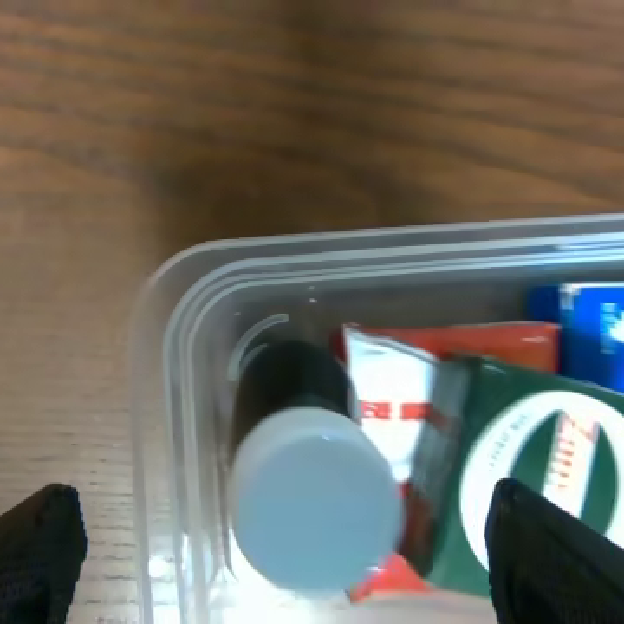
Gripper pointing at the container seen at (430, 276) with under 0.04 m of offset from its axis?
no
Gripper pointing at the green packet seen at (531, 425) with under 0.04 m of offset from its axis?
no
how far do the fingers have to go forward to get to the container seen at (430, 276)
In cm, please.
About 13.3 cm, forward only.
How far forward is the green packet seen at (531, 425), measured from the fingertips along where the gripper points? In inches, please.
Roughly 2.3 in ahead of the tips.
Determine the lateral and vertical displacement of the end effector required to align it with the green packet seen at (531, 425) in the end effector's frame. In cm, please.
Shift 7.5 cm to the right and 2.7 cm down.
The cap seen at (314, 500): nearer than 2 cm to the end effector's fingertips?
yes
